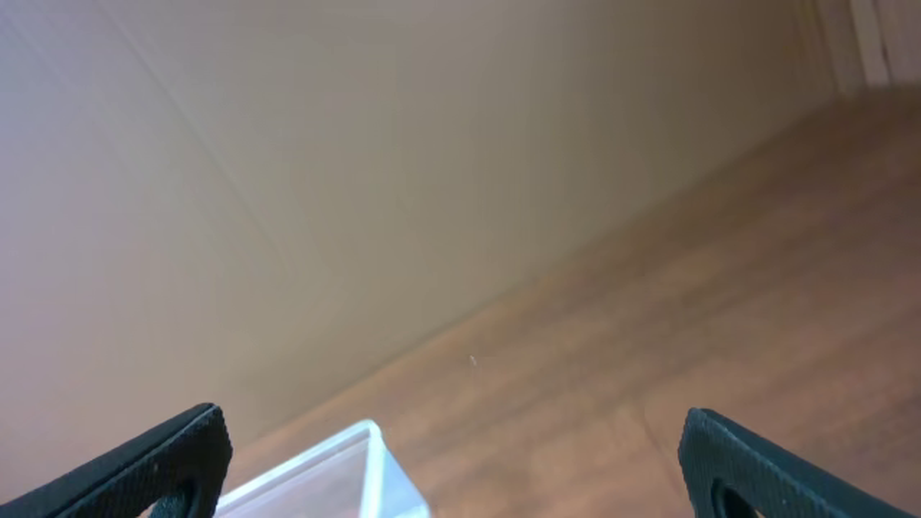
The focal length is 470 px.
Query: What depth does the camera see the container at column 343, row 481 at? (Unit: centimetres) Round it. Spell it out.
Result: Thirty-nine centimetres.
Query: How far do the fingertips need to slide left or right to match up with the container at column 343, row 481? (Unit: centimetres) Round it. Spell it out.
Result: Ten centimetres left.
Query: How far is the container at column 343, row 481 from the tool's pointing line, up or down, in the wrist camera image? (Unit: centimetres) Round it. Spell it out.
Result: Twenty-six centimetres down.
